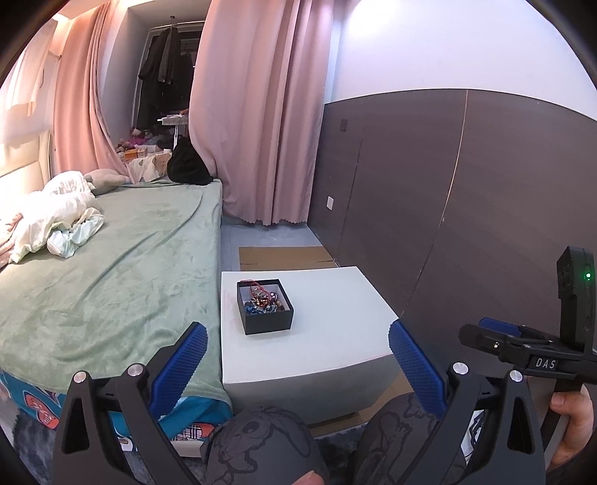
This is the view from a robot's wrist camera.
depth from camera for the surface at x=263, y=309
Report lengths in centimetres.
50.5 centimetres

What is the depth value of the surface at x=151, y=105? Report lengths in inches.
58.9 inches

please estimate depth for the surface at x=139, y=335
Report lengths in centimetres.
39.2 centimetres

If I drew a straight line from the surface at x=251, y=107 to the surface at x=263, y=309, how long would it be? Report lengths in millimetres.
1673 millimetres

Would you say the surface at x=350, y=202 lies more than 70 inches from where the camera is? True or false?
False

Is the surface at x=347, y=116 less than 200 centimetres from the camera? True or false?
True

